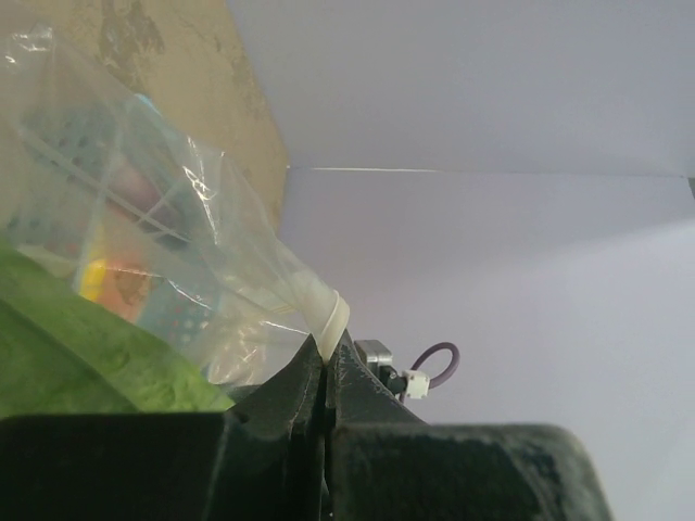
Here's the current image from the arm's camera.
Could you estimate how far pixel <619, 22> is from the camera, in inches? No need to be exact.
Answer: Approximately 23 inches.
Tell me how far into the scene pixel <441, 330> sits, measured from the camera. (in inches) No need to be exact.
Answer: Approximately 34 inches.
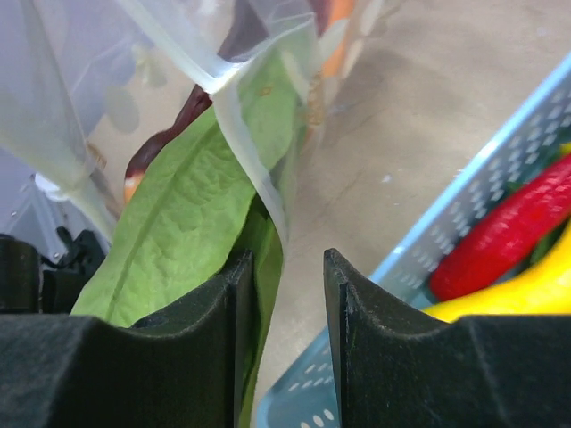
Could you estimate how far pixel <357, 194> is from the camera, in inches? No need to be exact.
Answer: Approximately 11 inches.
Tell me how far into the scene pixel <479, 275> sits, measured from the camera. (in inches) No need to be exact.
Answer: Approximately 8 inches.
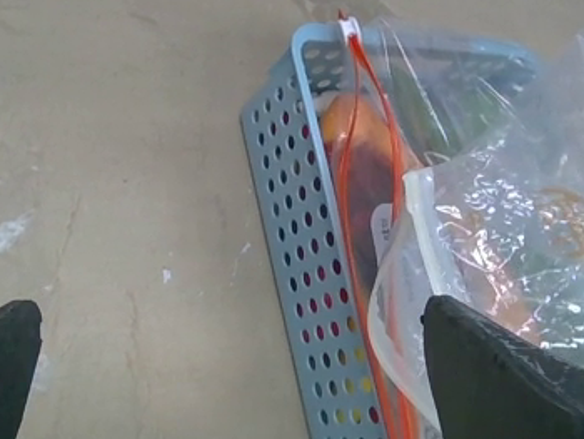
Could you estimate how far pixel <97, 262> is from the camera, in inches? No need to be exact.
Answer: Approximately 13 inches.
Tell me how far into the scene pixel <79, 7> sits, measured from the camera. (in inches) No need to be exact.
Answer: Approximately 15 inches.
